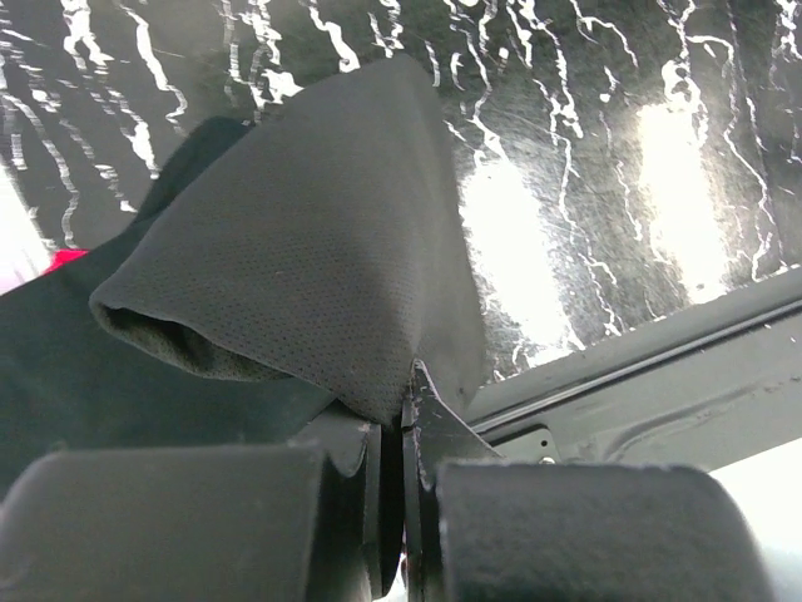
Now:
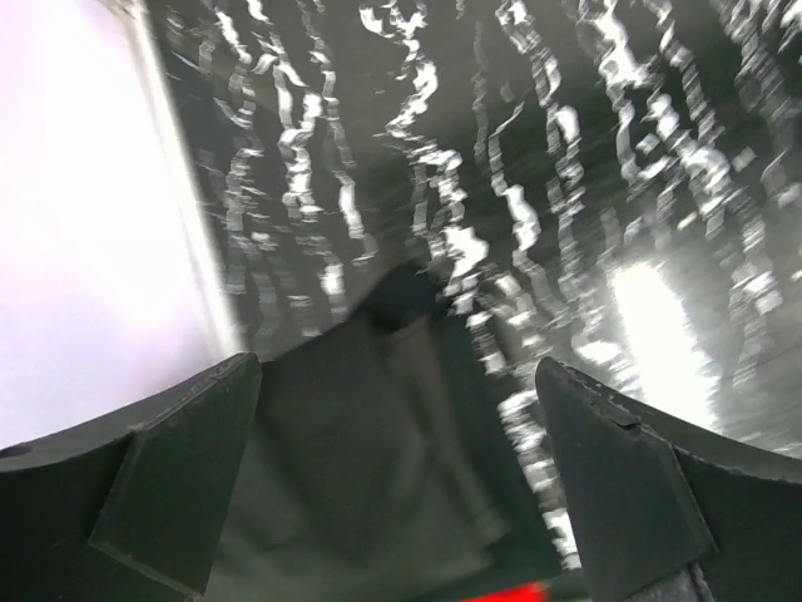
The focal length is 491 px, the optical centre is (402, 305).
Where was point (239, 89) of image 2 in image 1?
out of view
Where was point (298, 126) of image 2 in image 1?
out of view
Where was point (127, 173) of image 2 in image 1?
out of view
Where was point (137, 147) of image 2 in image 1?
out of view
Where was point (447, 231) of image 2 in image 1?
[269, 75]
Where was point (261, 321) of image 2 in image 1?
[63, 200]
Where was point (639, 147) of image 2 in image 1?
out of view
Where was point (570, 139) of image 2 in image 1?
out of view
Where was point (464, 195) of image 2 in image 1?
[281, 32]
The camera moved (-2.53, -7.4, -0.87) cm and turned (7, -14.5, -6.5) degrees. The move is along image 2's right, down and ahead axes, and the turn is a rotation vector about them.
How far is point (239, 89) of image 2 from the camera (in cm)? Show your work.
Same point in image 1: out of view, so can't triangulate
Estimated depth ≈ 46.3 cm
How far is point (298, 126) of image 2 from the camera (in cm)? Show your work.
Same point in image 1: out of view, so can't triangulate
Estimated depth ≈ 45.1 cm
